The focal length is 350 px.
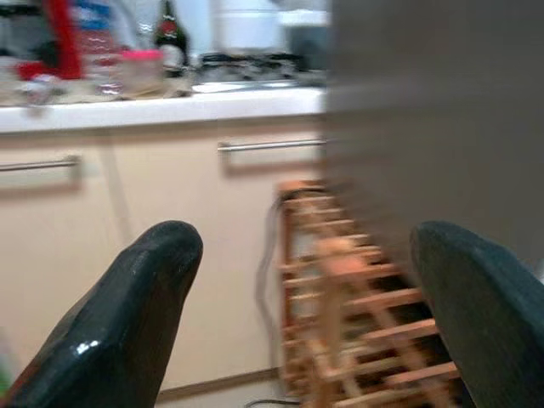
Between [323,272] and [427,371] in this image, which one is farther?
[323,272]

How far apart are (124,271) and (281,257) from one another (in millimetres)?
670

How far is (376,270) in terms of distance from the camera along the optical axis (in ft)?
1.378

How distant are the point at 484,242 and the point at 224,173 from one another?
0.574 m

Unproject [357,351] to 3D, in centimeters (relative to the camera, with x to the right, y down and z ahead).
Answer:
(12.1, 21.4, 50.3)

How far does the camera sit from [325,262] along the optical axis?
1.445 feet

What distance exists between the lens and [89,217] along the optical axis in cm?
61.8

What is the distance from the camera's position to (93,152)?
0.568 meters

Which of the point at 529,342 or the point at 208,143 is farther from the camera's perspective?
the point at 208,143

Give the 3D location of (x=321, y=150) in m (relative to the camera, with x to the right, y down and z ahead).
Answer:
(0.086, -0.099, 0.630)

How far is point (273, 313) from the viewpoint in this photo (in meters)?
0.834

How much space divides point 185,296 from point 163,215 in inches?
22.85

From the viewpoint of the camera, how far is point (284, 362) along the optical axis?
2.861 feet

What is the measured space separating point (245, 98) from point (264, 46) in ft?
1.191

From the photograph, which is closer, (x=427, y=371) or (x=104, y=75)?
(x=427, y=371)

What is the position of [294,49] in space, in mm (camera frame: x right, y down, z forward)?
(55, -420, 933)

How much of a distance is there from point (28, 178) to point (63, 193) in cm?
5.4

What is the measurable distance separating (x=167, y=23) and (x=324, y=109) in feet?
1.929

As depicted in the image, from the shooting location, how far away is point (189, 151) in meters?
0.600

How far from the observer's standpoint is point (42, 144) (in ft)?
1.788

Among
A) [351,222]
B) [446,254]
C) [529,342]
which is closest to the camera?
[529,342]

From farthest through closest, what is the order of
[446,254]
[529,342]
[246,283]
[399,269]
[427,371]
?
[246,283], [399,269], [427,371], [446,254], [529,342]

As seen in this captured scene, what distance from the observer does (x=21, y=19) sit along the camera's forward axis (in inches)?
33.78
